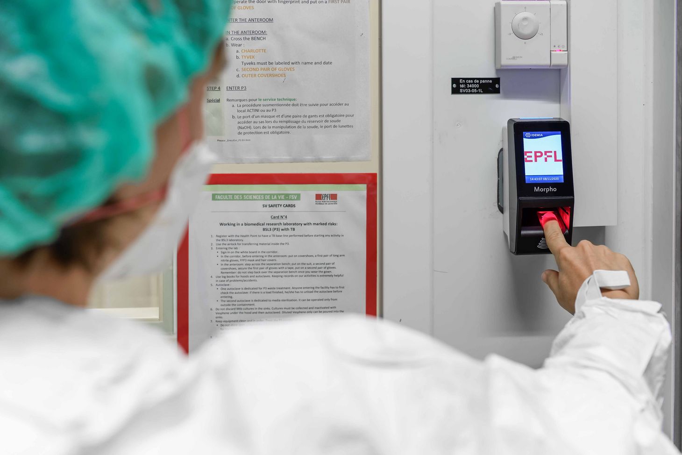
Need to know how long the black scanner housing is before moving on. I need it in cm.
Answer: 16.1 centimetres
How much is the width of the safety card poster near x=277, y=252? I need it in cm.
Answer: 26.6 centimetres
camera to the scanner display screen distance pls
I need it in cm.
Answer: 92.3 centimetres
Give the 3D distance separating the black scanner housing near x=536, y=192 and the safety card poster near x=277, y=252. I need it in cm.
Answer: 32.8 centimetres
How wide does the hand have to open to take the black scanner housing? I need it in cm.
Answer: 8.1 centimetres
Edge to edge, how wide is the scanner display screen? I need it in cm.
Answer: 4.6 centimetres
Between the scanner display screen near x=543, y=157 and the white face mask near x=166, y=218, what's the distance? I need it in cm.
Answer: 51.3 centimetres
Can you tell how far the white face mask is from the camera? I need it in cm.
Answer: 57.4 centimetres
